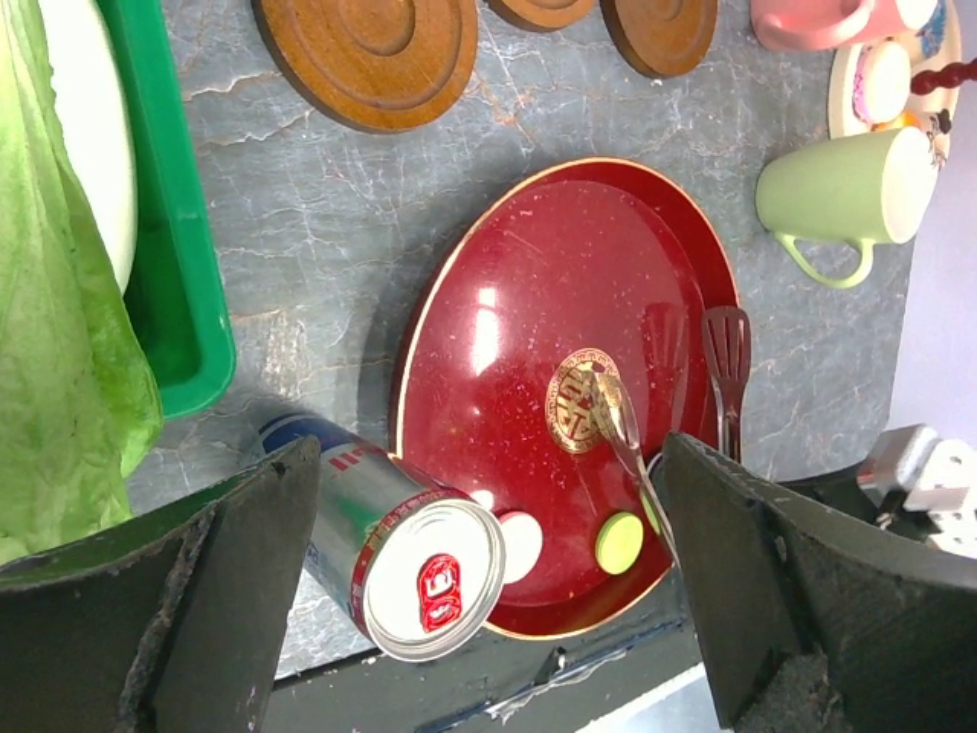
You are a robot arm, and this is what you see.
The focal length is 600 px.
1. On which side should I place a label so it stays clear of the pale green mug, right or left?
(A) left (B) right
(A)
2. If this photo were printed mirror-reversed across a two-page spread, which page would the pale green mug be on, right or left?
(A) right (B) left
(B)
